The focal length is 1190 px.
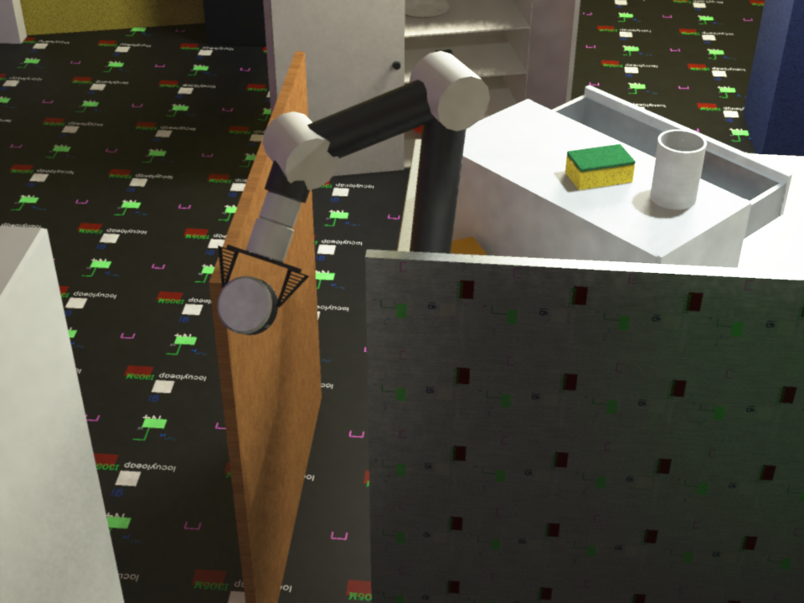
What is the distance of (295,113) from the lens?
5.764 ft

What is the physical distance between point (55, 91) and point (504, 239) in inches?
110.69

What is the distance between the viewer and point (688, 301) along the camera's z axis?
5.639 ft

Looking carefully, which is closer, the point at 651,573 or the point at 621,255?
the point at 621,255

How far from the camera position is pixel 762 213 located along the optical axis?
6.657 feet

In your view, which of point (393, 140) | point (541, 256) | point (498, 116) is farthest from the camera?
point (393, 140)

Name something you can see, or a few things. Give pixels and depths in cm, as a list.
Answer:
- sponge (600, 167): 194.2 cm
- mug (677, 169): 187.0 cm

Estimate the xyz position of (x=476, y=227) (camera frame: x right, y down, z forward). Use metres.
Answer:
(0.131, -0.131, 2.105)

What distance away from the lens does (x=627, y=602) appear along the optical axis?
211.5 centimetres

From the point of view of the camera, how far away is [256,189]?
202.1cm

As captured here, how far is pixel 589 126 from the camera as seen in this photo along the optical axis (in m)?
2.32

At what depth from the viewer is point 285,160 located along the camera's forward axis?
66.89 inches

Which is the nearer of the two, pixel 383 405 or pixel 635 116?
pixel 383 405

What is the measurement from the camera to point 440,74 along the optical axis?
166.8 centimetres

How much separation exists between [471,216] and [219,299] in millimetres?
551

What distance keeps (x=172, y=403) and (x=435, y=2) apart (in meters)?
1.64

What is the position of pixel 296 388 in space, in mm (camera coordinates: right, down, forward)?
(-229, 189, 2591)

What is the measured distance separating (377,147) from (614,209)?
201.9 cm
